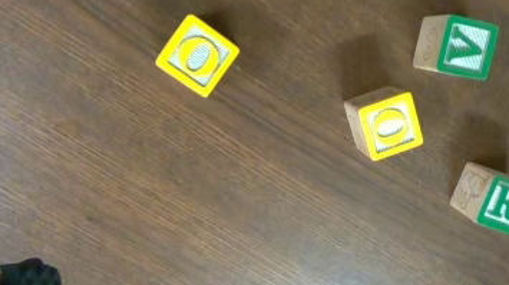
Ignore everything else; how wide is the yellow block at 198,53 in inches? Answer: 1.2
